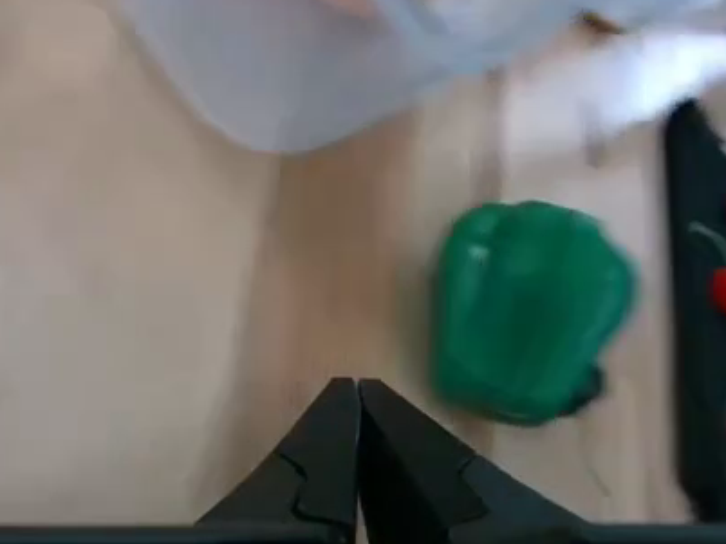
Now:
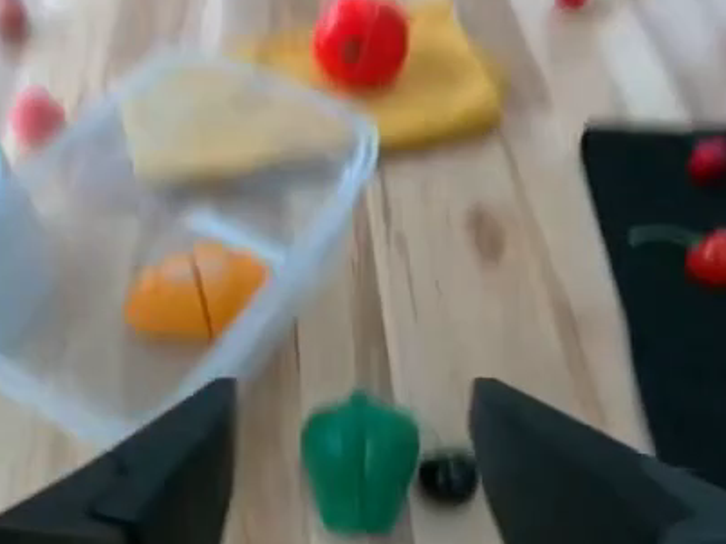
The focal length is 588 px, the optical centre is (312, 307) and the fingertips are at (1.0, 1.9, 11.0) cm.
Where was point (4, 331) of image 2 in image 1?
out of view
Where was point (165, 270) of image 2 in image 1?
out of view
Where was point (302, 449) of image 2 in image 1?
[436, 255]
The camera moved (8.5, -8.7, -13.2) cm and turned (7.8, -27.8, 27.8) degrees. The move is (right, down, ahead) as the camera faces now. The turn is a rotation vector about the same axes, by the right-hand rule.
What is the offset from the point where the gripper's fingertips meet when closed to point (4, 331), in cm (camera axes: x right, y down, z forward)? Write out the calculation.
Match in image 1: out of view, so can't triangulate
Depth: about 28.7 cm
Right of the camera: about -15.2 cm
Down from the camera: about 1.2 cm
From the fingertips = (right, down, depth) - fingertips = (-15.2, 1.2, 28.7) - (1.0, 1.9, 11.0) = (-16.2, -0.7, 17.7) cm
Between the fingers? no
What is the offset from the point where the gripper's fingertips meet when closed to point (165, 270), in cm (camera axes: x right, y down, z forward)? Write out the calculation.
Match in image 1: out of view, so can't triangulate
Depth: about 27.7 cm
Right of the camera = (x - centre x) * depth / focal length = (165 - 312) * 27.7 / 588 = -6.9 cm
Down from the camera = (y - centre y) * depth / focal length = (270 - 307) * 27.7 / 588 = -1.7 cm
From the fingertips = (right, down, depth) - fingertips = (-6.9, -1.7, 27.7) - (1.0, 1.9, 11.0) = (-7.9, -3.6, 16.7) cm
Between the fingers? no
